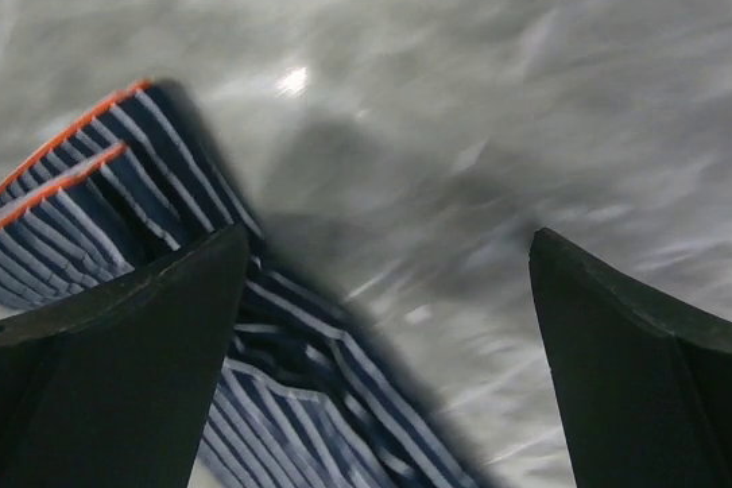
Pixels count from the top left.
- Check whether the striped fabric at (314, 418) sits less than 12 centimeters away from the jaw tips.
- yes
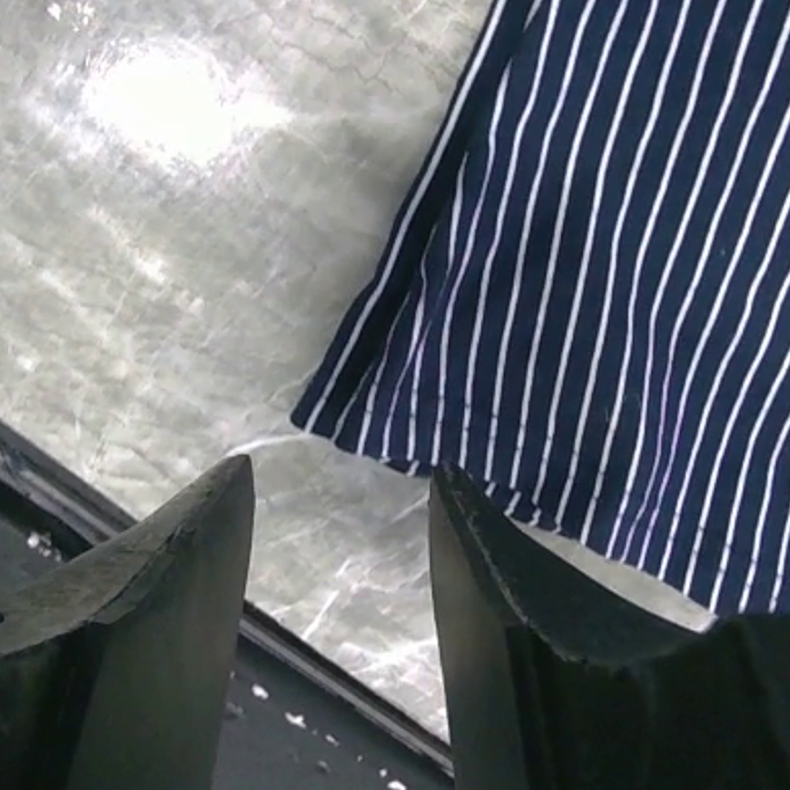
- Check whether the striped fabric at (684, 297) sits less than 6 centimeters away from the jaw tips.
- no
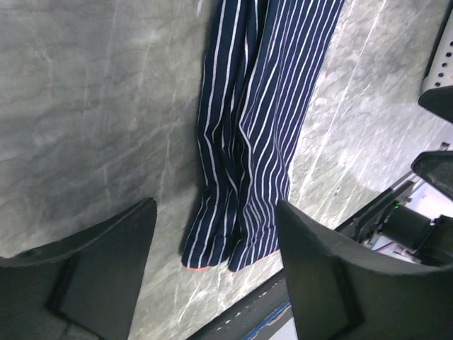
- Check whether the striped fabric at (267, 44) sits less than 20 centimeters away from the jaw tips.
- yes
